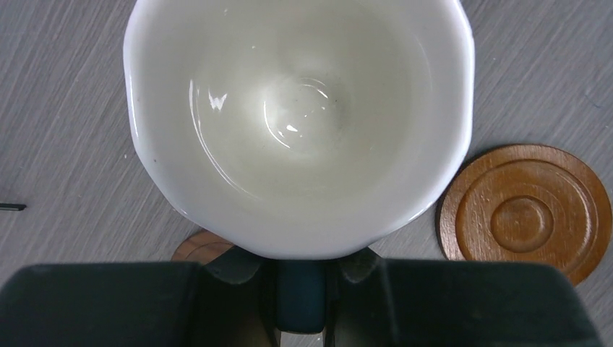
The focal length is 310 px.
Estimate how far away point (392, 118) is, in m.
0.09
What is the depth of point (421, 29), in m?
0.08
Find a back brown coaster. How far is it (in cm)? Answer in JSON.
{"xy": [526, 206], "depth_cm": 21.3}
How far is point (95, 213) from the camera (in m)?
0.26
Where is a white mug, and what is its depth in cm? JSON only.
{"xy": [301, 97], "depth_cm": 10.9}
